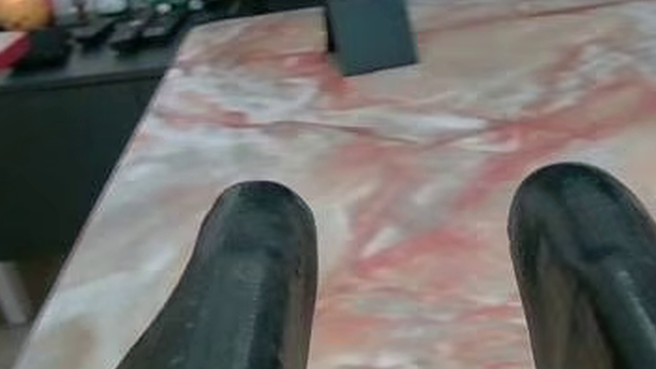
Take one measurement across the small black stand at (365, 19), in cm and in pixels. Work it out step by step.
Actual span ≈ 6.7 cm
Endpoints: (326, 26), (407, 13)
Span in the image = √((407 − 326)² + (26 − 13)²) = 82 px
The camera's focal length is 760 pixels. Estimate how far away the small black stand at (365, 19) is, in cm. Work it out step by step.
Depth = focal length × actual span / span in the image = 760 × 6.7 / 82 = 62.1 cm
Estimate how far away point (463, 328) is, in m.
0.316
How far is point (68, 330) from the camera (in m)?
0.348
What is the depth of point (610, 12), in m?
0.677
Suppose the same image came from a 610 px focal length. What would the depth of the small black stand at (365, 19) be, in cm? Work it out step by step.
Depth = focal length × actual span / span in the image = 610 × 6.7 / 82 = 49.8 cm
